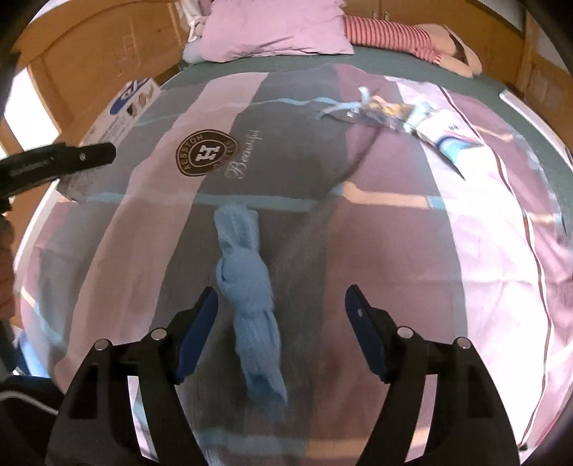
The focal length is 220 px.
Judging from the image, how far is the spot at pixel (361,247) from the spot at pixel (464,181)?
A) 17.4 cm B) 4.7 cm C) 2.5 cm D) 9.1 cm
A
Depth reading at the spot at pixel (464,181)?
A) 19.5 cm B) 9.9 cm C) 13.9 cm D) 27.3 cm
A
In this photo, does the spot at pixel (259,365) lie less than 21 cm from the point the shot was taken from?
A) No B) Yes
B
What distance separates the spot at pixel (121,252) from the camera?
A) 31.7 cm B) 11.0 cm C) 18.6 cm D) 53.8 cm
C
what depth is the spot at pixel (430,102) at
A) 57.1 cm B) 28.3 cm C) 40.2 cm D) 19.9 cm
B
